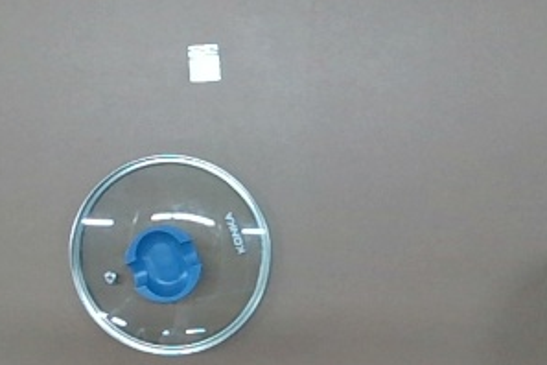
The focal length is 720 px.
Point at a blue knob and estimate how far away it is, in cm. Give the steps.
Location: (162, 260)
Edges: (151, 230), (178, 300)
Apparent span = √((178 - 151)² + (300 - 230)²) = 75 px
Actual span ≈ 6.0 cm
Distance = focal length × actual span / apparent span = 720 × 6.0 / 75 = 57.6 cm
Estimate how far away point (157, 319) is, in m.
0.620
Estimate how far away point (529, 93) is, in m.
0.599
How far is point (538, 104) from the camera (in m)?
0.600
